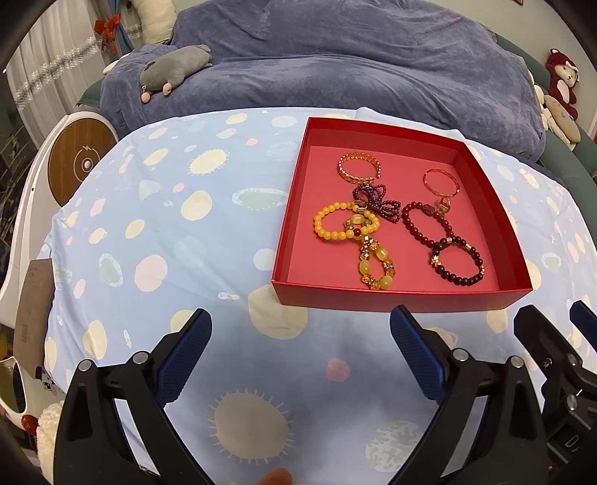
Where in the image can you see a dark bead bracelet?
(461, 265)

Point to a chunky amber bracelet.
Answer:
(373,267)

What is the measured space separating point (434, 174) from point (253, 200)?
255 mm

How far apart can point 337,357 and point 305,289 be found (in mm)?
67

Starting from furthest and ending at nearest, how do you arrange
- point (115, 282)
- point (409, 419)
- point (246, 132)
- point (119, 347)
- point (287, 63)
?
point (287, 63), point (246, 132), point (115, 282), point (119, 347), point (409, 419)

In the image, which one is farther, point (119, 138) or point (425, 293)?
point (119, 138)

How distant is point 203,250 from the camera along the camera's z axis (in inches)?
8.89

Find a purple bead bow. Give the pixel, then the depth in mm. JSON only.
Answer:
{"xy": [375, 203], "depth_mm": 238}

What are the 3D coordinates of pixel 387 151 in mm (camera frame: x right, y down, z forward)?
(130, -134, 302)

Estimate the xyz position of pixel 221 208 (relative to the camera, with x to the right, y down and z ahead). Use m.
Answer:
(-0.091, -0.040, 0.258)

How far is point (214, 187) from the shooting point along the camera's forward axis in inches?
11.03

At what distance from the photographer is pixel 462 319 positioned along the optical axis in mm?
169

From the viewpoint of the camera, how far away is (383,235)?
22.7 cm

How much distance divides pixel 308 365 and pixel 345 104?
2.712ft

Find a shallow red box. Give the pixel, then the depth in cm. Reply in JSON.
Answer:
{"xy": [396, 297], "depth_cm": 14.7}

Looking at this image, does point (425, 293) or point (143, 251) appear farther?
point (143, 251)

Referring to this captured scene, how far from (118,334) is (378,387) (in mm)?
255

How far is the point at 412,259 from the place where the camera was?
20.9 centimetres

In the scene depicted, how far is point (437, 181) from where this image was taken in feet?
0.894

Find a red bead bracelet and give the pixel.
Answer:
[425,220]

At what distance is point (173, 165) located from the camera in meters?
0.320

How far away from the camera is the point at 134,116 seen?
0.755 m

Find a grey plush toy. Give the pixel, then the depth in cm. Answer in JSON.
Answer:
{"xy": [172, 71], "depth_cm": 69.2}
